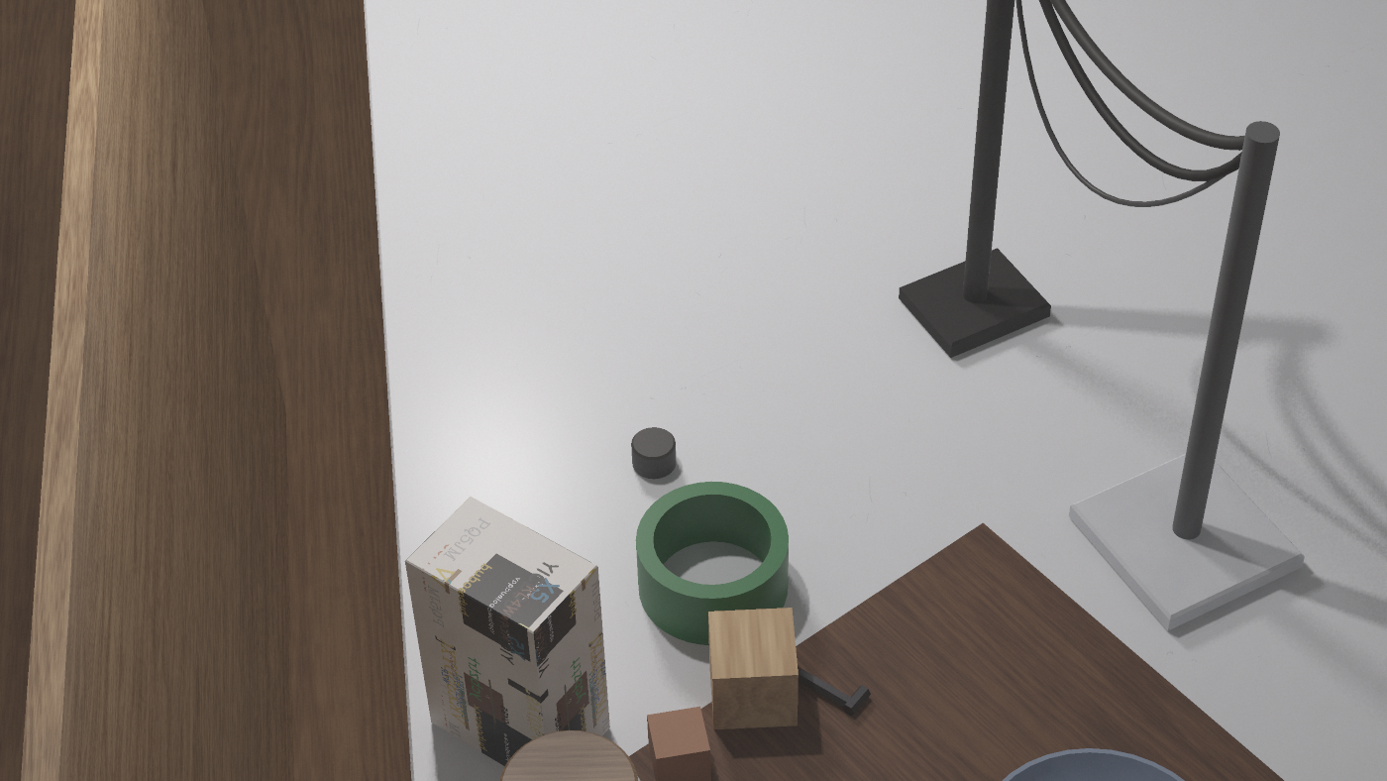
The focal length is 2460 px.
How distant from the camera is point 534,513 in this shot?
5.470ft

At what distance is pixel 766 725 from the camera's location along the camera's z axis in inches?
60.62

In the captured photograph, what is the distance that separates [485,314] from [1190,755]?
0.606 meters

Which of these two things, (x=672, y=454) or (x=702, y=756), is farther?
(x=672, y=454)

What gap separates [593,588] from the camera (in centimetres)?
143.6

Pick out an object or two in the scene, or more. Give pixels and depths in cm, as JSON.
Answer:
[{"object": "cube", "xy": [679, 745], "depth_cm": 149.2}, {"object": "box", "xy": [507, 632], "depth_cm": 141.2}]

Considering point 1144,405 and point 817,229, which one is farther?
point 817,229

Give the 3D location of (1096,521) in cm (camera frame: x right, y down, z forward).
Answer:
(26.7, 8.7, 163.3)

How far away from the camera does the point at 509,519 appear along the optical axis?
4.767 feet

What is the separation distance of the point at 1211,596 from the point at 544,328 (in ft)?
1.697

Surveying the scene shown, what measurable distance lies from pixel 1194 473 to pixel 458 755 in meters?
0.500

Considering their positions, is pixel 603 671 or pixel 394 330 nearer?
pixel 603 671

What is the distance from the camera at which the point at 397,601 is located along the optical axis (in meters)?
2.661

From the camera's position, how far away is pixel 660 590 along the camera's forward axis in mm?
1567

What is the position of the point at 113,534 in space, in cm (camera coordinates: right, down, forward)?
(-36.7, 9.1, 156.0)

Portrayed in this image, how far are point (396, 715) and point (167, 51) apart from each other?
2.569 feet

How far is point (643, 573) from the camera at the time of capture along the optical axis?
1.578 metres

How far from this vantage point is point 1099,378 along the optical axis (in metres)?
1.744
